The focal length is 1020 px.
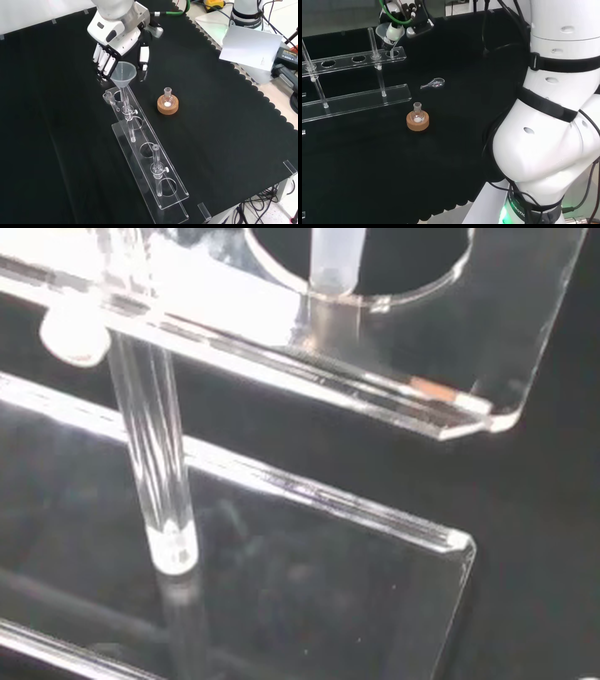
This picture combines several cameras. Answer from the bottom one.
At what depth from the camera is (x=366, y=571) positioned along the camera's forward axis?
370mm

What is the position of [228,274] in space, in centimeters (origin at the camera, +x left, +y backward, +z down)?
(1.3, -20.0, -3.4)

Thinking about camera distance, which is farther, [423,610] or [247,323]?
[423,610]

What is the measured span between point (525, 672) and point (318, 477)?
4.21 inches

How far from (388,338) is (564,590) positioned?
0.207 meters

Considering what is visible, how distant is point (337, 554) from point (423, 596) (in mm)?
35

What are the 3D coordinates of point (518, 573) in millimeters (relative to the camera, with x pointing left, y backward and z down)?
(-81, -372, 44)

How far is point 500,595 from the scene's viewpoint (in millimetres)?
367

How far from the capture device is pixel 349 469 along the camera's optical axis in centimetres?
39.6

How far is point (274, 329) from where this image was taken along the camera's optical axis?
19.4 centimetres

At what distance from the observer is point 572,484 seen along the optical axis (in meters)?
0.394

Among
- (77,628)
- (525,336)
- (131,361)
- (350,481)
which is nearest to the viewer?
(525,336)

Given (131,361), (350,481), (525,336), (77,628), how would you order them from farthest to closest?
(350,481)
(77,628)
(131,361)
(525,336)

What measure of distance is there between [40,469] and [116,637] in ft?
0.249

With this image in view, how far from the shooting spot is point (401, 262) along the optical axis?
19.9cm

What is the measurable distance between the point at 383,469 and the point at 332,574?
51 millimetres

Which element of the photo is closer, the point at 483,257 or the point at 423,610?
the point at 483,257

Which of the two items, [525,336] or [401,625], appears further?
[401,625]

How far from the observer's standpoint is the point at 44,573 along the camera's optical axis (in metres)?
0.368

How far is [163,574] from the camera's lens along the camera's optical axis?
369mm

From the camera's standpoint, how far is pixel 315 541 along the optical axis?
0.377 metres

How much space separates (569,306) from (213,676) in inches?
8.87

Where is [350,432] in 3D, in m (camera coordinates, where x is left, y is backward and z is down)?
(-0.020, -0.405, -0.009)
